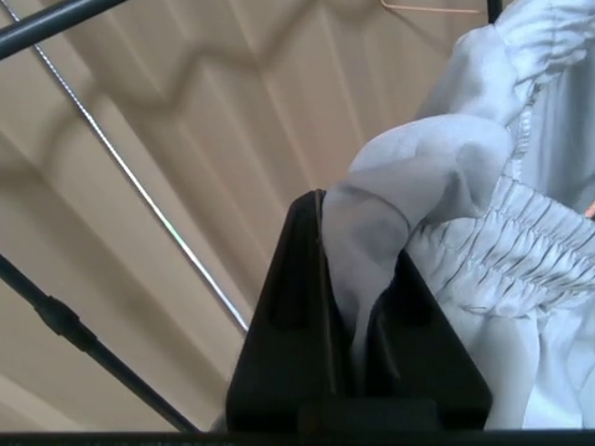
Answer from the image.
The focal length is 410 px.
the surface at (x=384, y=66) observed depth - 77.2 cm
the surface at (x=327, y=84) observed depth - 72.9 cm
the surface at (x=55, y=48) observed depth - 52.7 cm
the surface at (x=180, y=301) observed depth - 85.9 cm
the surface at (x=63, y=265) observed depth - 72.2 cm
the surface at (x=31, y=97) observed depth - 56.4 cm
